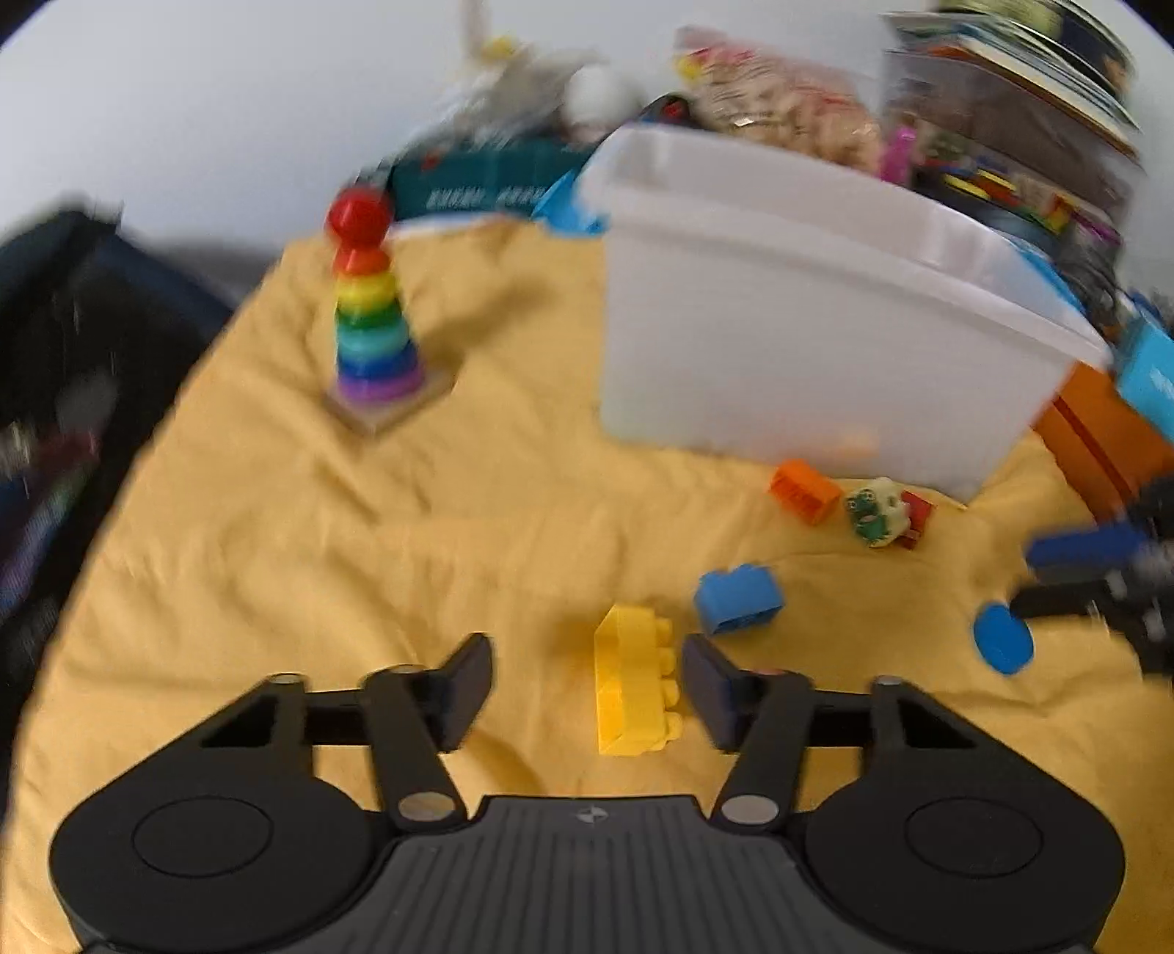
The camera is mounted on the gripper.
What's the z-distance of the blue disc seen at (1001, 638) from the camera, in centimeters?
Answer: In this image, the depth of the blue disc seen at (1001, 638) is roughly 20.0 cm.
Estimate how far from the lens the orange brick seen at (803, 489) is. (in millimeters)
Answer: The range from the camera to the orange brick seen at (803, 489) is 246 mm.
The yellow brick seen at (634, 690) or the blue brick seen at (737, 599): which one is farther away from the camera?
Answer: Between the yellow brick seen at (634, 690) and the blue brick seen at (737, 599), the more distant from the lens is the blue brick.
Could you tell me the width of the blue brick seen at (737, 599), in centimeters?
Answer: A gripper closing on the blue brick seen at (737, 599) needs an opening of about 2.4 cm.
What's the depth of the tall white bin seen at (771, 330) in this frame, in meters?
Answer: The distance from the camera to the tall white bin seen at (771, 330) is 0.212 m.
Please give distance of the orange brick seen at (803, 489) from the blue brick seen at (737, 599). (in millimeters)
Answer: Measured in 3D, the distance from the orange brick seen at (803, 489) to the blue brick seen at (737, 599) is 77 mm.
